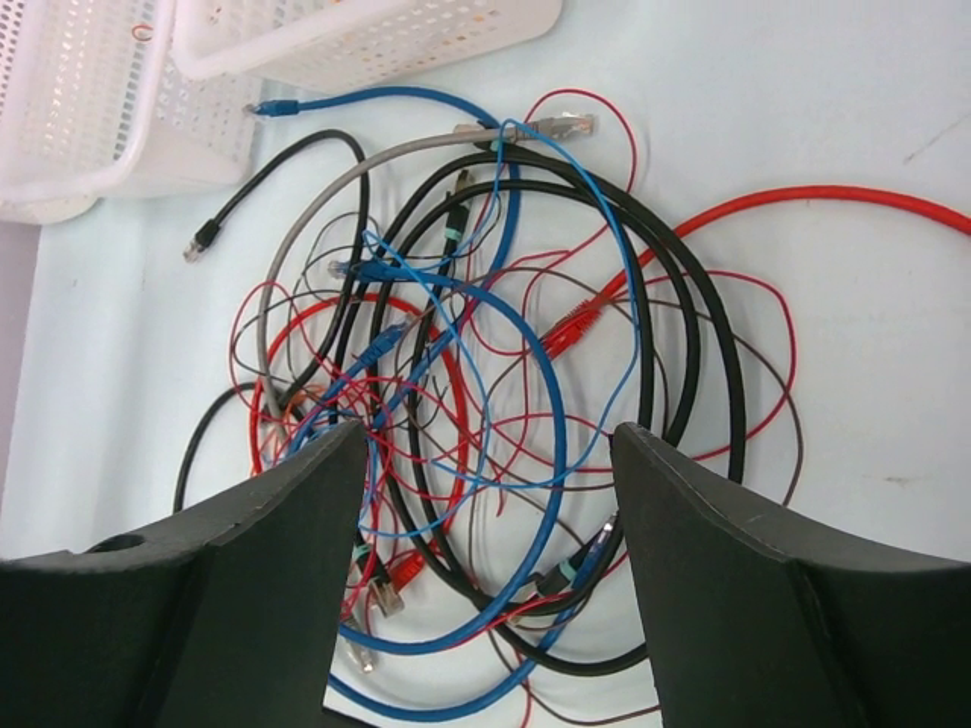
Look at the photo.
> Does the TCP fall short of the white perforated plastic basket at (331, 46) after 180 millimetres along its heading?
Yes
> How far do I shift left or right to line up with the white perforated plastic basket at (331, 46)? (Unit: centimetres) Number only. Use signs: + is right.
-8.8
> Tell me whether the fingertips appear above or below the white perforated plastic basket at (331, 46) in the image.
Below
